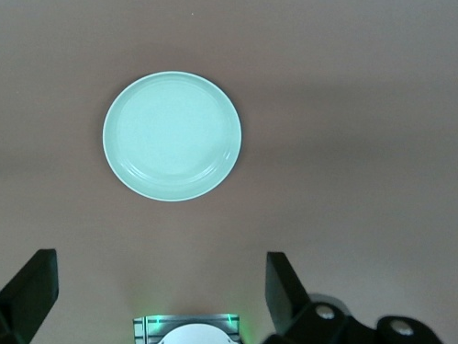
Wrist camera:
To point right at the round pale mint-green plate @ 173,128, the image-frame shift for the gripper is up.
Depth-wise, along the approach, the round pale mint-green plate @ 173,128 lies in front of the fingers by 36.7 cm.
